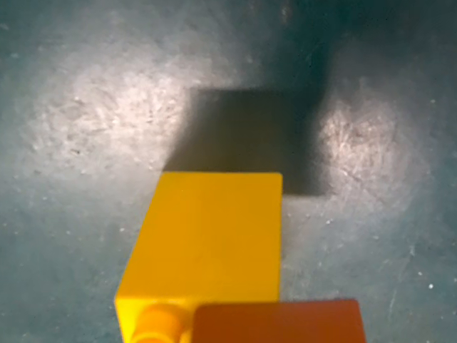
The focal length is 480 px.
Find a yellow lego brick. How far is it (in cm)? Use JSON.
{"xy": [207, 250], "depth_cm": 10.3}
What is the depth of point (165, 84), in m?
0.11
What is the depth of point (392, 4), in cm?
10.5
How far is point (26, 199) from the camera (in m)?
0.13
